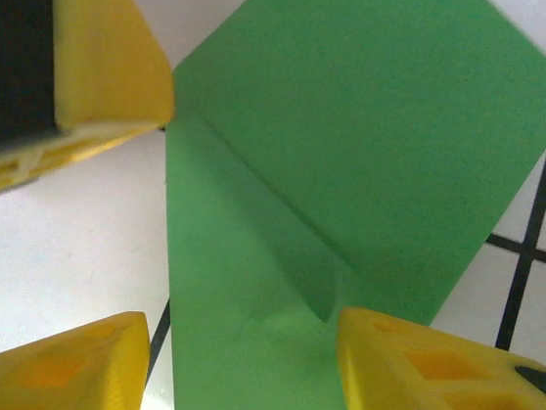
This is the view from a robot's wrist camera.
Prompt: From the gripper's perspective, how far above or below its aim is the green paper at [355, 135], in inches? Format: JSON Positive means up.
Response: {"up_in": 1.1}

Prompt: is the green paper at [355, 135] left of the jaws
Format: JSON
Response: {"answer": false}

